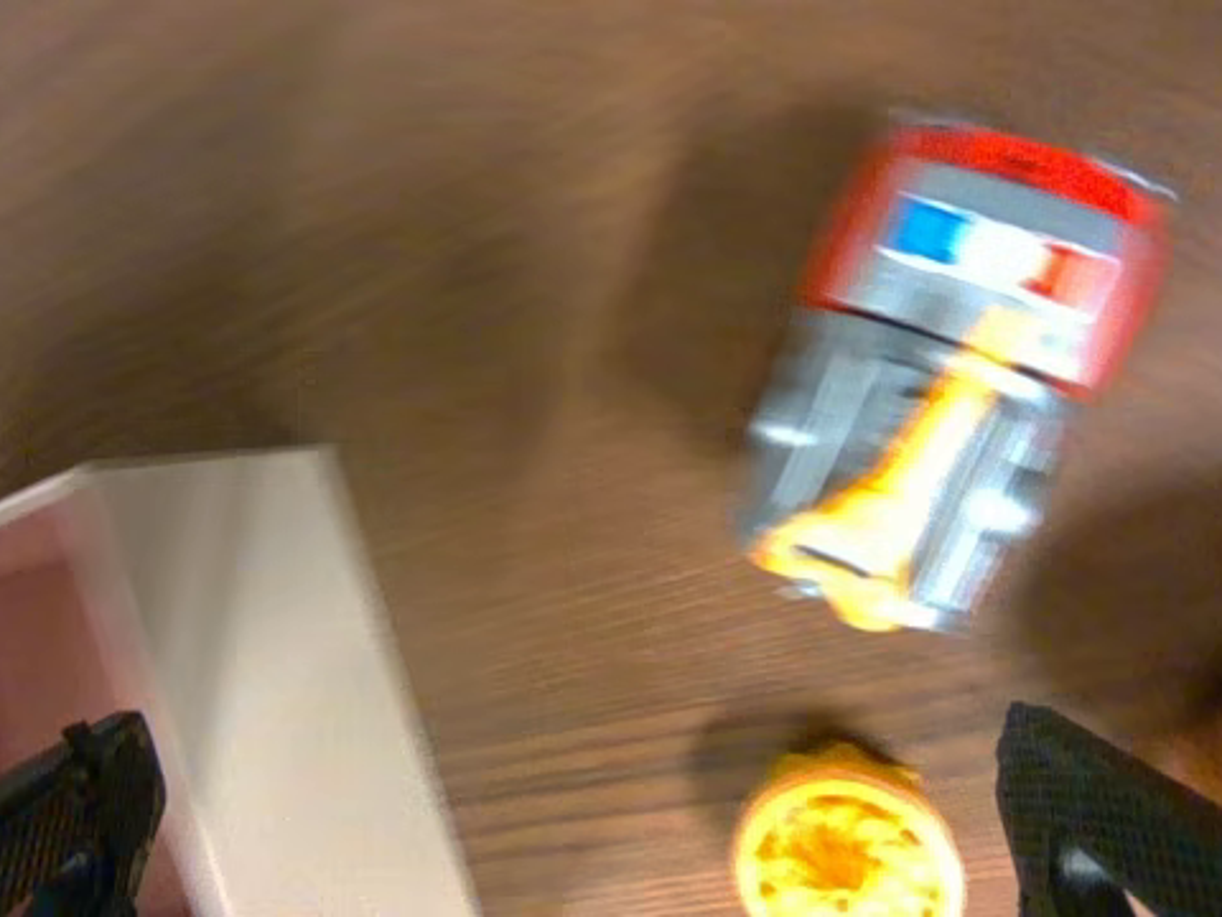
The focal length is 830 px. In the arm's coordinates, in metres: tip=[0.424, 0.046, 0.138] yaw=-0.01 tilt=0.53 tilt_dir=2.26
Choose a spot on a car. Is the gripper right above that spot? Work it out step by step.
Car: at (983, 271)
Spot straight below the gripper: (741, 566)
Gap right in the picture ≈ 0.051 m
Gap up in the picture ≈ 0.066 m
Picture right, in the arm's axes = (cos(yaw), sin(yaw)) = (cos(-0.01), sin(-0.01)) = (1.000, -0.010)
Picture up, in the arm's axes = (-sin(yaw), cos(yaw)) = (0.010, 1.000)
Move = gap right · picture right + gap up · picture up = 0.051 · (1.000, -0.010) + 0.066 · (0.010, 1.000) = (0.052, 0.065) m
Goal = tip + move = (0.424, 0.046) + (0.052, 0.065) = (0.476, 0.111) m
Distance to move = √(0.052² + 0.065²) = 0.083 m
Lined up (within 0.02 m)? 0.083 ≥ 0.02, so no
